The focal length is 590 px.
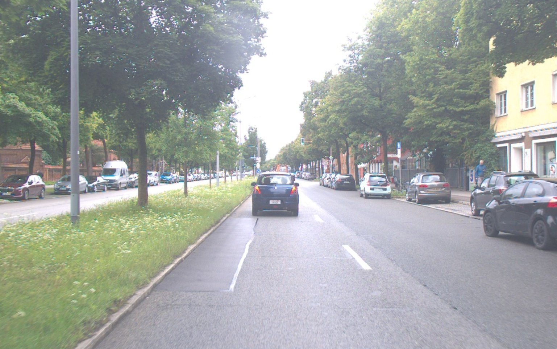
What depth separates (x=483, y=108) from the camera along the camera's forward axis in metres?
36.5

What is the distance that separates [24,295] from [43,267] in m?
1.61

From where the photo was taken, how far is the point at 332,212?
72.4 ft

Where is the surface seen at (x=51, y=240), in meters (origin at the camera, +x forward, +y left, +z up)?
(9.87, 3.80, -1.06)

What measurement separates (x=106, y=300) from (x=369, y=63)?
1544 inches

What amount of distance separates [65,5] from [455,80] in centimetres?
3318

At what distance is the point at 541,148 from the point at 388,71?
49.9ft

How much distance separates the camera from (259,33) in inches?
665

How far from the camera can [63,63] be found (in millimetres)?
14625

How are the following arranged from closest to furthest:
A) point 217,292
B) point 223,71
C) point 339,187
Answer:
point 217,292 → point 223,71 → point 339,187

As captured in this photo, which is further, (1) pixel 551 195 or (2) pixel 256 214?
(2) pixel 256 214

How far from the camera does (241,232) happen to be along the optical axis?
48.2 feet

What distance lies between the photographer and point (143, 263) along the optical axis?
798cm

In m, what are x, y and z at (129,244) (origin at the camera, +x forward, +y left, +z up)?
(8.76, 2.22, -0.99)

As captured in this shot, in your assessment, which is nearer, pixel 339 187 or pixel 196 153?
pixel 196 153

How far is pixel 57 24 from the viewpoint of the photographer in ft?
48.0

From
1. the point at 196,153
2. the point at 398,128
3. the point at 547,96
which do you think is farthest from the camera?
the point at 398,128

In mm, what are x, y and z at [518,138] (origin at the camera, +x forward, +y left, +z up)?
(33036, -13644, 1921)

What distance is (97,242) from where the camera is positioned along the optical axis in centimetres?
900

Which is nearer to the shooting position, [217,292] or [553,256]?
[217,292]

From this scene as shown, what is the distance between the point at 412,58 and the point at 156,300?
112 feet

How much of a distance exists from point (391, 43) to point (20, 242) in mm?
36313

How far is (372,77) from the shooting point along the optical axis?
42606 mm
